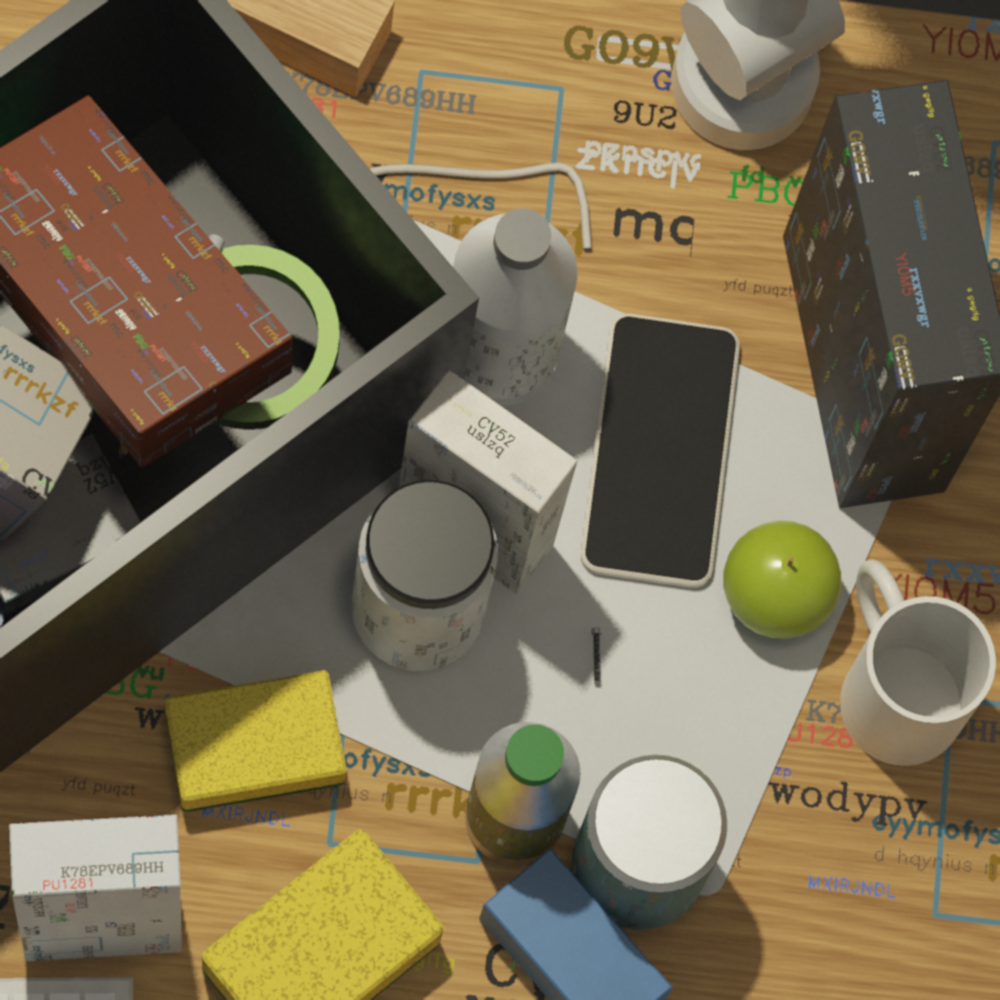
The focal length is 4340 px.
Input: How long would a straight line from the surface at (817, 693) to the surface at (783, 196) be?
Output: 0.3 m
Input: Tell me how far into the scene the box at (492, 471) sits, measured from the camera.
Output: 2.3 m
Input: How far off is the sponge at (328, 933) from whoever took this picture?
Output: 2.3 m
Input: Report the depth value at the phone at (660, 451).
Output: 2.4 m
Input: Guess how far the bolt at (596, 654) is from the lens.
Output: 2.4 m
